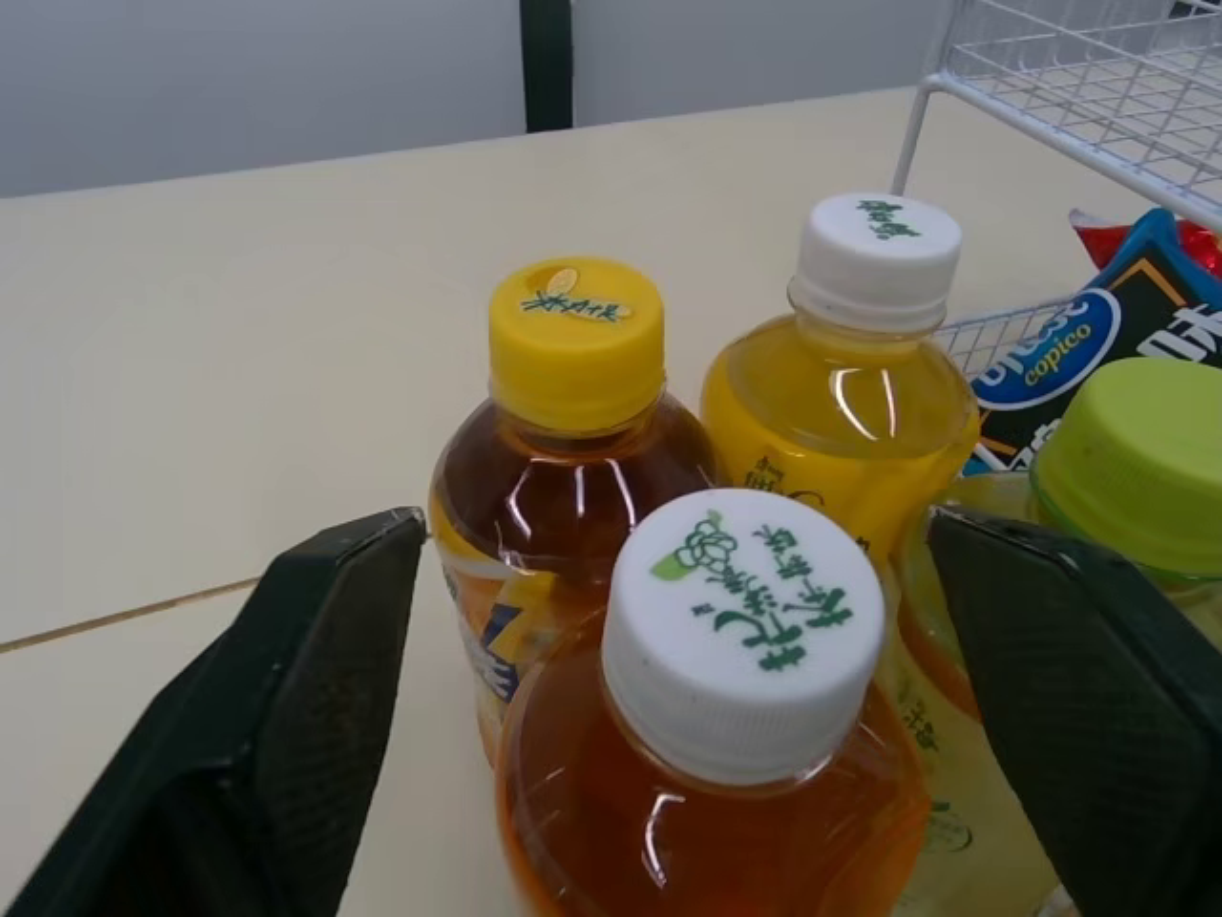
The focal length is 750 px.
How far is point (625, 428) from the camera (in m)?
0.126
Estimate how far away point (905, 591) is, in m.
0.130
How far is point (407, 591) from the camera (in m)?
0.094
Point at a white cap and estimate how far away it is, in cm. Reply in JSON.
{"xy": [739, 654], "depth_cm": 6.9}
